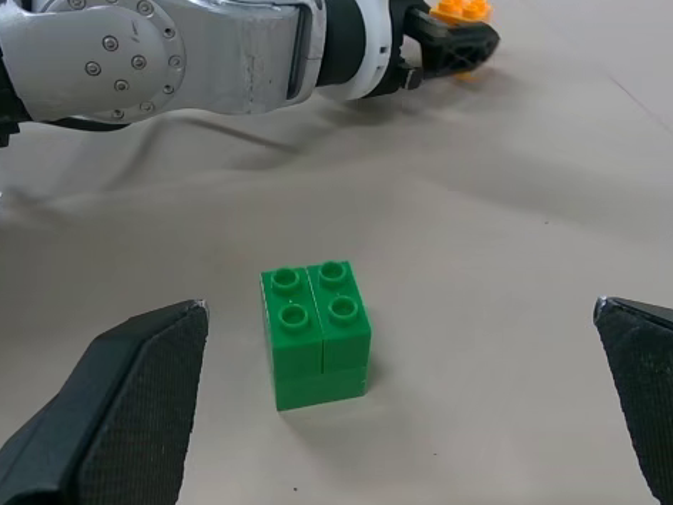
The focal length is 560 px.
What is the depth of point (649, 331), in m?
0.084
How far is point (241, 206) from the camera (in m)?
0.258
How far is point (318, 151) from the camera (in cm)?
28.9
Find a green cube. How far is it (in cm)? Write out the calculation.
Position in the image: (338, 303)
Edges: (332, 261), (349, 369)
Size in pixels = √((349 − 332)² + (369 − 261)²) = 109 px
Real size ≈ 3.7 cm
Distance = focal length × real size ÷ size in pixels = 560 × 3.7 ÷ 109 = 19.0 cm
